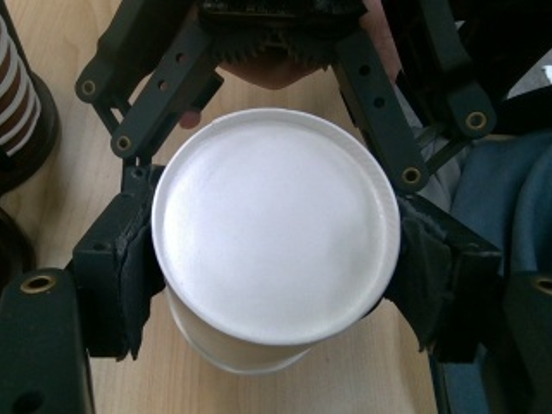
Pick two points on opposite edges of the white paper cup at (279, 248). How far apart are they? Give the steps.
Actual span ≈ 5.3 cm
Endpoints: (203, 128), (334, 333)
Apparent span = √((334 − 203)² + (333 − 128)²) = 243 px
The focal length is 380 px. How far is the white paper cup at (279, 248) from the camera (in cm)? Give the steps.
Depth = focal length × actual span ÷ apparent span = 380 × 5.3 ÷ 243 = 8.3 cm
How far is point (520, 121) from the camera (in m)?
0.307
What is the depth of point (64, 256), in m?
0.222
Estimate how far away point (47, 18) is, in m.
0.295
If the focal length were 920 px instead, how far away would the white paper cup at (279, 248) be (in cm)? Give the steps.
Depth = focal length × actual span ÷ apparent span = 920 × 5.3 ÷ 243 = 20.1 cm
